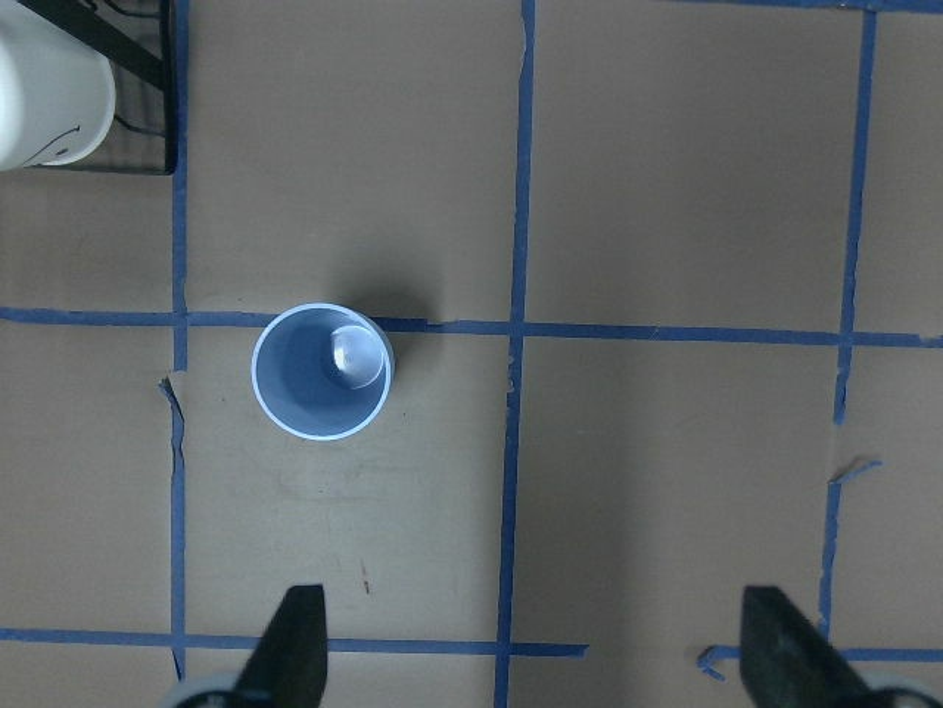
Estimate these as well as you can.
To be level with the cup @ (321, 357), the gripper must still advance 13.0 inches.
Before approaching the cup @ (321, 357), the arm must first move 4.9 inches left and 0.8 inches up.
